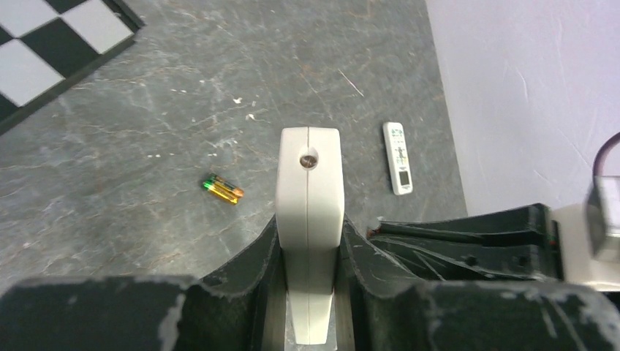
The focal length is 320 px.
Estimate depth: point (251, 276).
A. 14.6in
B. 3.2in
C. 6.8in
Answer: B
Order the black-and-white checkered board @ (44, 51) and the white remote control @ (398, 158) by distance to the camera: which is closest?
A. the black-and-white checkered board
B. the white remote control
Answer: A
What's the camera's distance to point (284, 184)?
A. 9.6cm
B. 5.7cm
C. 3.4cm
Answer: A
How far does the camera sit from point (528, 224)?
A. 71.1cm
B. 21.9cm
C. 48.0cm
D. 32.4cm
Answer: B
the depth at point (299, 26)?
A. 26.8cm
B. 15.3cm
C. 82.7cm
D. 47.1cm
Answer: D
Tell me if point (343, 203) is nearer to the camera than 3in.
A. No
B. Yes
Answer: A
